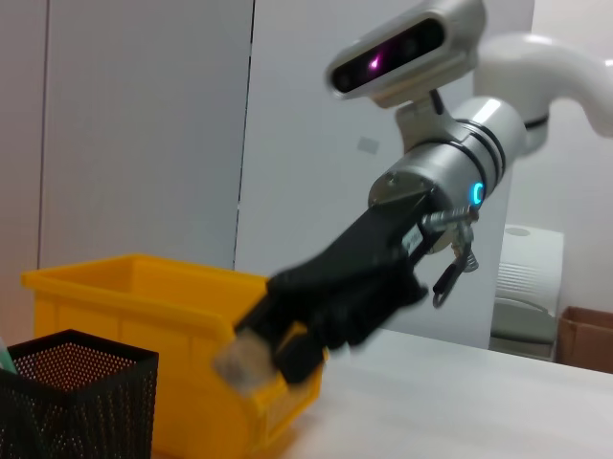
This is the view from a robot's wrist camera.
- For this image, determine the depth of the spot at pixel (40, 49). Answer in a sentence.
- The distance from the camera to the spot at pixel (40, 49) comes out to 530 mm.
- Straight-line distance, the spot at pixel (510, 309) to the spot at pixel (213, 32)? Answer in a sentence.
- The actual distance between the spot at pixel (510, 309) and the spot at pixel (213, 32) is close to 2233 mm.
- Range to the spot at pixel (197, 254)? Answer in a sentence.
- Along the camera's viewing axis, the spot at pixel (197, 254) is 826 mm out.
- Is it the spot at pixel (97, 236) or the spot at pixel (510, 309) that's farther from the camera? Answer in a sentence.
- Of the spot at pixel (97, 236) and the spot at pixel (510, 309), the more remote from the camera is the spot at pixel (510, 309).
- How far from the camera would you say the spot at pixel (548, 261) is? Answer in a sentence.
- The z-distance from the camera to the spot at pixel (548, 261) is 2729 mm.
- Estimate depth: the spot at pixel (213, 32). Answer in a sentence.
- In camera coordinates, the spot at pixel (213, 32) has a depth of 794 mm.
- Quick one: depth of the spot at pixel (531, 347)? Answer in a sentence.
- The depth of the spot at pixel (531, 347) is 2486 mm.
